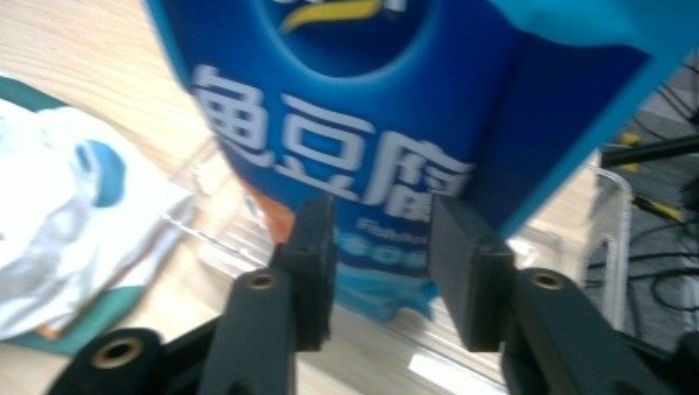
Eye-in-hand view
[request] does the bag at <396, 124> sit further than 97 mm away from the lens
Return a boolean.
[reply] True
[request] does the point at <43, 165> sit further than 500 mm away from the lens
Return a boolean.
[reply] False
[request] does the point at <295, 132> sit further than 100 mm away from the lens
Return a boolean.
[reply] True
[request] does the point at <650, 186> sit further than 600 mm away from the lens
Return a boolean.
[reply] True
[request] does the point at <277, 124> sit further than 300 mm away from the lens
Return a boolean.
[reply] False
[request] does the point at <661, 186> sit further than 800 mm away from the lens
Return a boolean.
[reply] True
